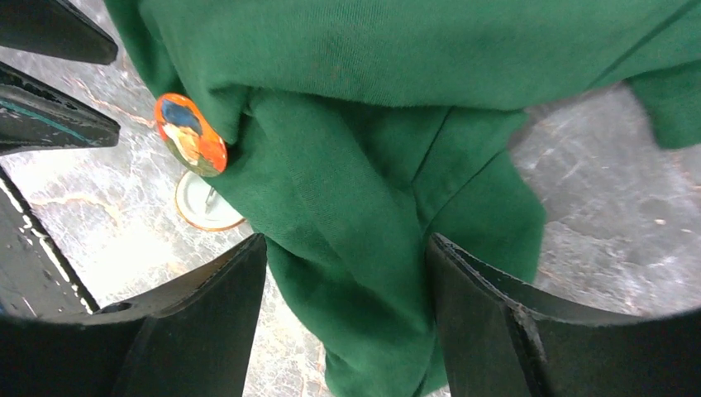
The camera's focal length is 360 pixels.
What advance is still needed to bring the fingertips level with the green garment seen at [361, 95] (mm)? Number only. 20
